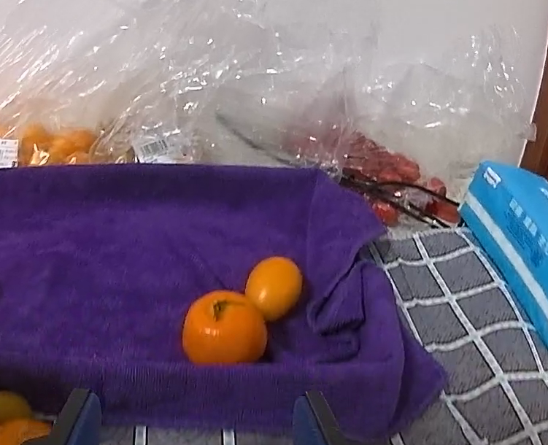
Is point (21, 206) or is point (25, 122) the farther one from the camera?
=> point (25, 122)
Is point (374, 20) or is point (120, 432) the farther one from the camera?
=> point (374, 20)
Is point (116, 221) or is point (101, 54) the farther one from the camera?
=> point (101, 54)
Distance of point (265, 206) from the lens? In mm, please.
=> 357
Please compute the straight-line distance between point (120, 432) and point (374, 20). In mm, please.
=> 310
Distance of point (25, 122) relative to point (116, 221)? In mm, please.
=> 160
